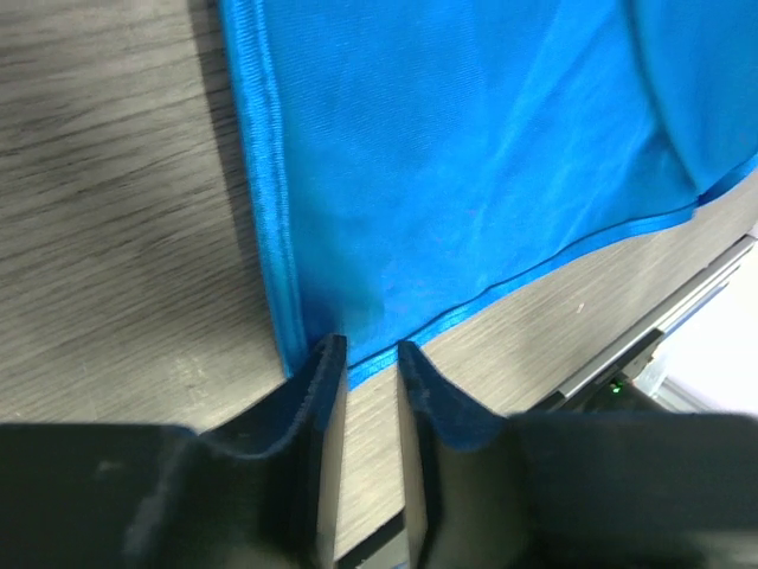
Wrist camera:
Relative to the end effector, the blue napkin at pixel (443, 148) falls on the right.
The blue napkin at pixel (443, 148) lies at roughly 5 in from the camera.
